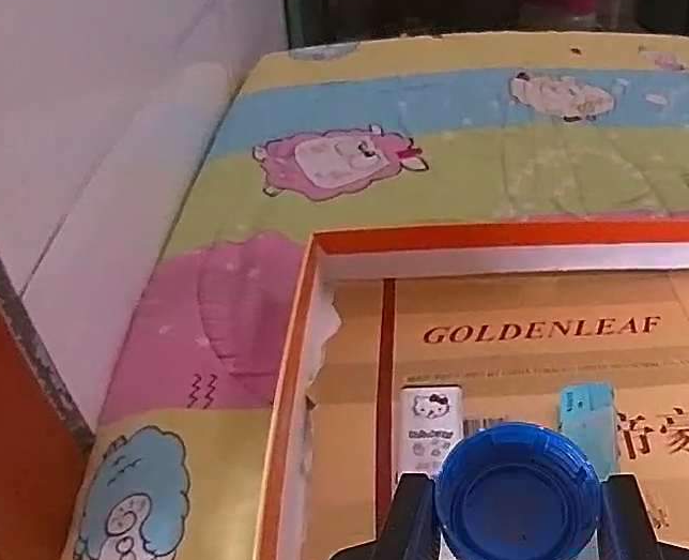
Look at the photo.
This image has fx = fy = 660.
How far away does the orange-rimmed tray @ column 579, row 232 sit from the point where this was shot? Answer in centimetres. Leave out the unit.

31.5

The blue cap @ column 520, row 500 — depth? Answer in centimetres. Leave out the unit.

11.6

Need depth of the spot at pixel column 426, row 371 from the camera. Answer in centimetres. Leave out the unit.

28.8

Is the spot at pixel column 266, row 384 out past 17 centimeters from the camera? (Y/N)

Y

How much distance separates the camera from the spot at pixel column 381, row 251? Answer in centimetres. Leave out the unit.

33.4

